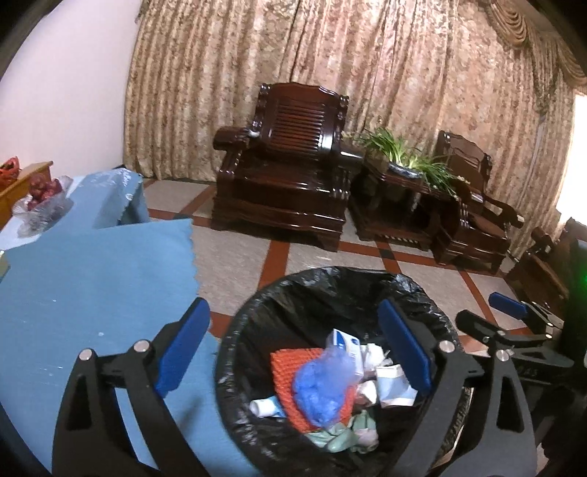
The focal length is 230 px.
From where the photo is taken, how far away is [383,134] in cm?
152.2

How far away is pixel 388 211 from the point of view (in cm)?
177.0

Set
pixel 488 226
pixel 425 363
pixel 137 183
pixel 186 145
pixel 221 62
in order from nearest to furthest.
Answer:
pixel 425 363 → pixel 137 183 → pixel 488 226 → pixel 221 62 → pixel 186 145

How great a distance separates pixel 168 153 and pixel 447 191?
253.1 centimetres

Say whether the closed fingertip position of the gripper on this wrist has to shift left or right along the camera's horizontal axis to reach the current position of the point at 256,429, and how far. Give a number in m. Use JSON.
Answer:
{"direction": "left", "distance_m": 0.035}

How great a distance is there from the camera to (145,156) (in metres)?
1.91

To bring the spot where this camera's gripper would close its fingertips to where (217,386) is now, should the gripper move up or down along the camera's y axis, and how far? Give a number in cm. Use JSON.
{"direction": "down", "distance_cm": 11.6}

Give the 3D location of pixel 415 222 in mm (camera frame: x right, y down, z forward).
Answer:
(1025, -153, 1724)

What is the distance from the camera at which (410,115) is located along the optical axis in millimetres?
1584

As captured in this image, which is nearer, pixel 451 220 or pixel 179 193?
pixel 451 220

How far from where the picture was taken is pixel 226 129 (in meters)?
1.12

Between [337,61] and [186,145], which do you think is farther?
[186,145]

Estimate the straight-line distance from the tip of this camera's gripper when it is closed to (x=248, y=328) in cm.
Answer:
17.1

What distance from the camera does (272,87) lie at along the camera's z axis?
58.98 inches

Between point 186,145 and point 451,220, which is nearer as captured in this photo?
point 451,220

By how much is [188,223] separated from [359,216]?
1396 millimetres

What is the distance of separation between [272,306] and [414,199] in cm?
208.6

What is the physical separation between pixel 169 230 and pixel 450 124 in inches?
93.28

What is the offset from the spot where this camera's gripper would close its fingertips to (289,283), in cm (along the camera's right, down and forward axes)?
(-0.8, 3.0, 20.8)

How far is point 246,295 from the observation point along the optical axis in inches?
38.87

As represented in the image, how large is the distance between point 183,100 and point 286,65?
3.319ft

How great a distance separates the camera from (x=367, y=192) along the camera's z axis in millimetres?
1614

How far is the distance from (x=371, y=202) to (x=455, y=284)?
866 mm

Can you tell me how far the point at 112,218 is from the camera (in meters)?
0.58

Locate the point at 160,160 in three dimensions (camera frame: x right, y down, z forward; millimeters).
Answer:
(-1398, -830, 1935)

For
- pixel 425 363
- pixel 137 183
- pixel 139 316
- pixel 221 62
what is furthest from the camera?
pixel 221 62

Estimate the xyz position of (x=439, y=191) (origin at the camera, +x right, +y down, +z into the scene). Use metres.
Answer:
(1.033, -0.352, 1.351)
